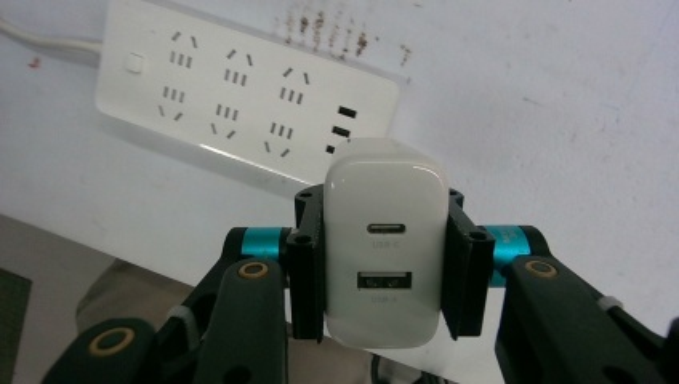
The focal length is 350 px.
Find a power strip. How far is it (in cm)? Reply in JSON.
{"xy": [233, 96], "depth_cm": 24.5}
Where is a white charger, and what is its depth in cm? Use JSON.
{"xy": [386, 247], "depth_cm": 8.7}
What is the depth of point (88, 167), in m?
0.303
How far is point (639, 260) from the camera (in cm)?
25.8
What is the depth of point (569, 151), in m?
0.250
